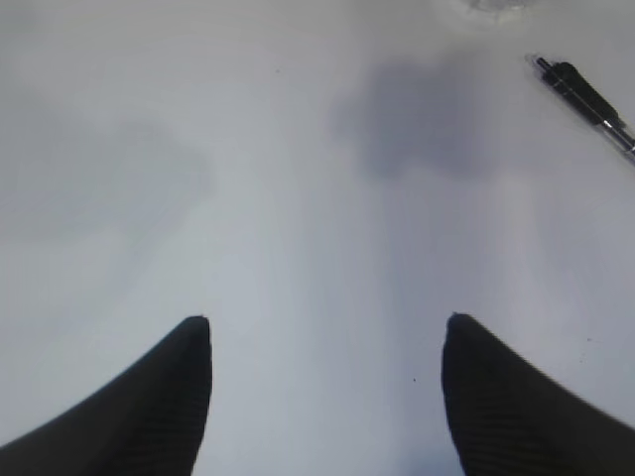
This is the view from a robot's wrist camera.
Prompt: Camera view: the black pen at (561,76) left or right of the gripper?
Response: Pretty sure it's right.

Prompt: Homework: given the wrist camera view, must the robot's hand move up or down to point directly at the black pen?
Response: Direction: up.

Prompt: In the approach direction, what's the distance between the fingertips and the black pen? No need to be exact.
Response: Around 193 mm to go.

